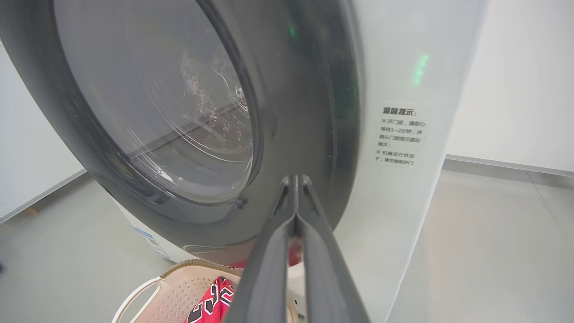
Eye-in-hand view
From where this photo was taken, how far away is the basket? around 17 inches
Can you tell me whether the white label at (403, 126) or the washing machine is closer to the camera? the white label
Compute the norm of the vector from the washing machine at (126, 62) to the white label at (403, 126). around 15 inches
What's the overall length of the white label at (403, 126)? around 2 inches
